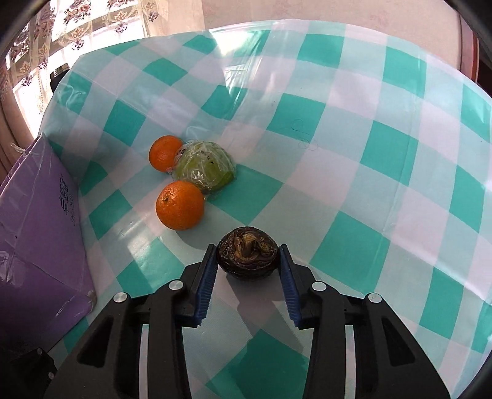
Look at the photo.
Operator: What's the grasp width for the dark brown wrinkled fruit at pixel column 246, row 252?
Robot: Roughly 36mm.
Operator: Which of the dark brown wrinkled fruit at pixel column 246, row 252 and the plastic-wrapped yellow-green fruit at pixel column 204, row 164 is at the front, depth-wise?
Robot: The dark brown wrinkled fruit.
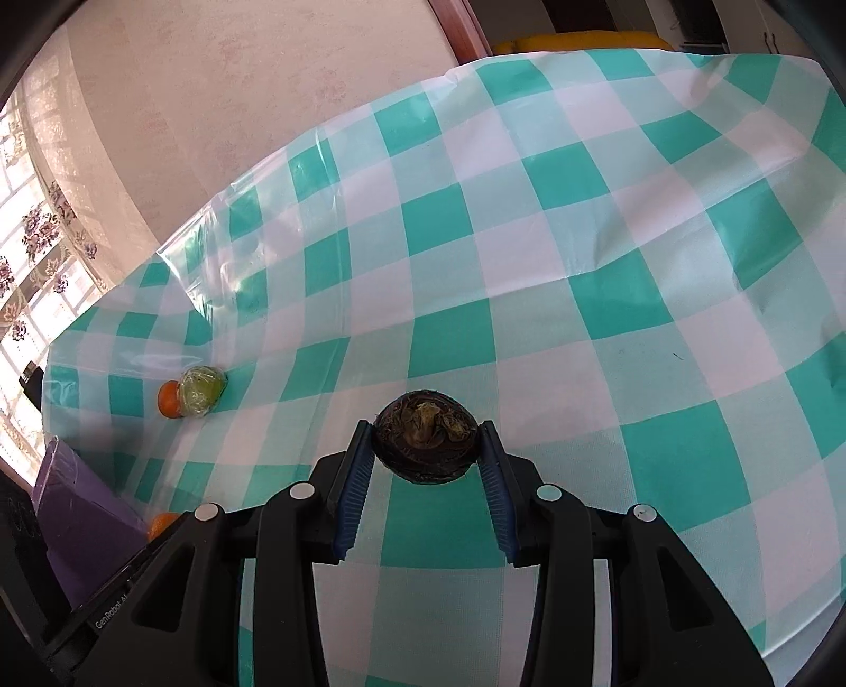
Operator: Which of the plastic-wrapped yellow-green fruit at pixel column 201, row 384 and the dark brown wrinkled fruit at pixel column 424, row 433 is at the front, depth-wise?
Robot: The dark brown wrinkled fruit.
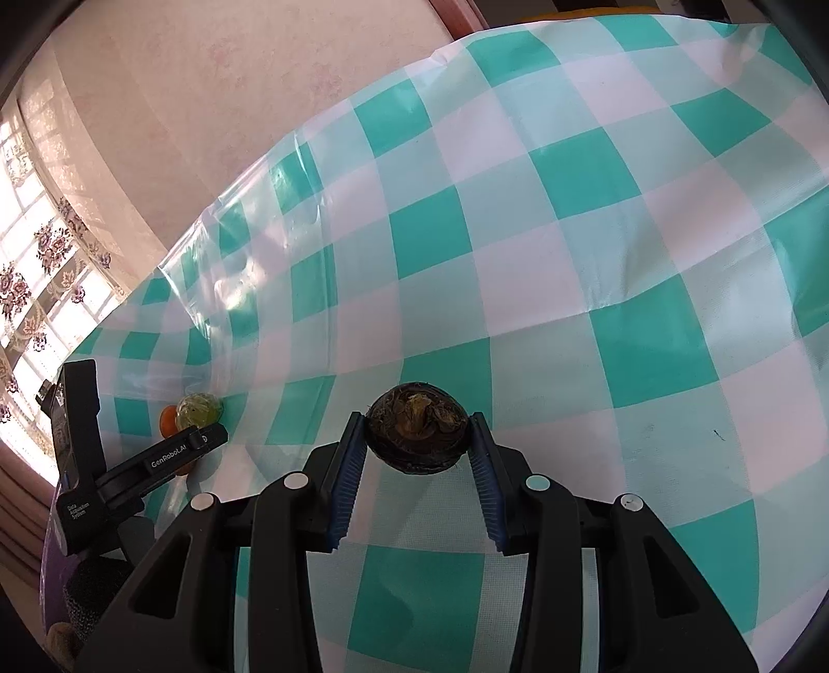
Operator: Which of the plastic-wrapped yellow-green fruit at pixel column 200, row 410 and the dark brown wrinkled fruit at pixel column 415, row 426 is at the front, depth-wise?
Robot: The dark brown wrinkled fruit.
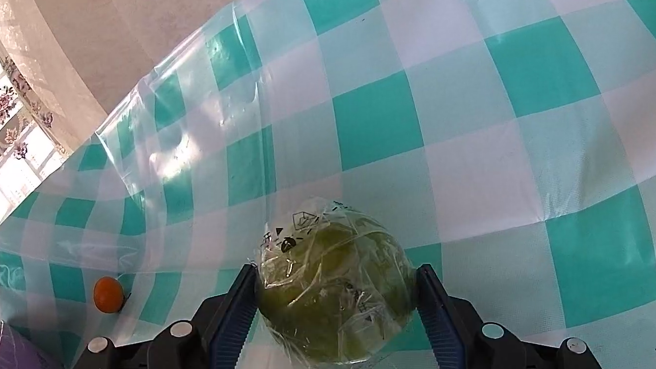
Operator: Which of the orange at pixel column 107, row 294 and the plastic-wrapped yellow-green fruit at pixel column 336, row 291 is at the front, depth-wise?
Robot: The plastic-wrapped yellow-green fruit.
